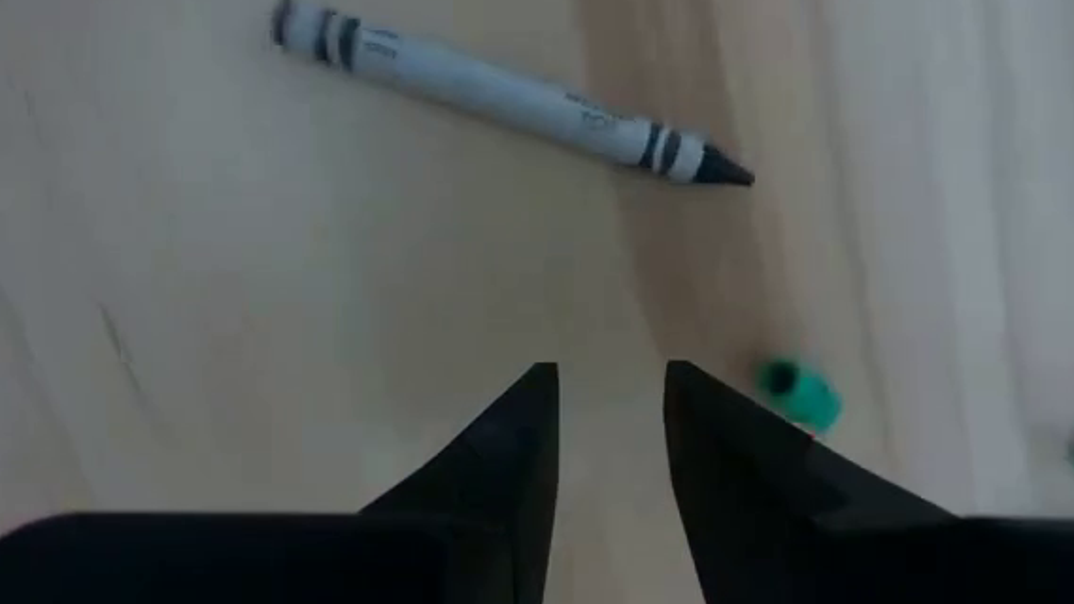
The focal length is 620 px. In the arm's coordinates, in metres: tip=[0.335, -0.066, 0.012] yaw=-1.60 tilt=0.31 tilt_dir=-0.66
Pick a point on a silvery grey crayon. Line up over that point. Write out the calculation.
Silvery grey crayon: at (389, 59)
Where the gripper would land: (587, 364)
Error right in the picture ≈ -0.038 m
Error up in the picture ≈ 0.058 m
Picture right, in the arm's axes = (cos(yaw), sin(yaw)) = (cos(-1.60), sin(-1.60)) = (-0.029, -1.000)
Picture up, in the arm's axes = (-sin(yaw), cos(yaw)) = (1.000, -0.029)
Move = error right * picture right + error up * picture up = -0.038 * (-0.029, -1.000) + 0.058 * (1.000, -0.029) = (0.059, 0.036) m
Goal = tip + move = (0.335, -0.066) + (0.059, 0.036) = (0.394, -0.030) m
Distance to move = sqrt(0.059^2 + 0.036^2) = 0.069 m
Lined up before moving (within 0.02 m)? 0.069 >= 0.02, so no
